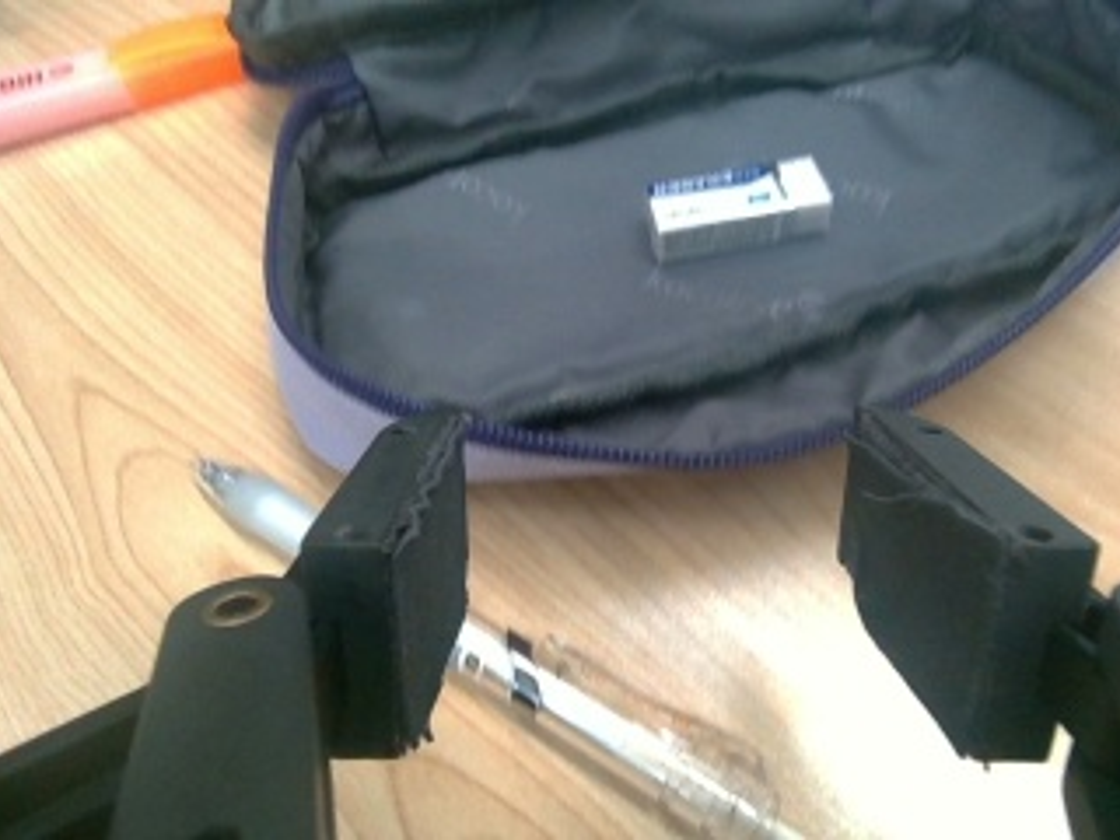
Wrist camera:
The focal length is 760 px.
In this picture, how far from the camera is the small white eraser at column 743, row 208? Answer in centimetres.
Approximately 18.2 cm.

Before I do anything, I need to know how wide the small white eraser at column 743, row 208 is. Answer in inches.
About 0.8 in across.

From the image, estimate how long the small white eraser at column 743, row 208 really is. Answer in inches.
close to 1.7 in

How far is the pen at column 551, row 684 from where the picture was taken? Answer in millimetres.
I'd say 144 mm.

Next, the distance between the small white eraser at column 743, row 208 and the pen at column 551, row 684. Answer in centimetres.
It comes to 11.7 cm.

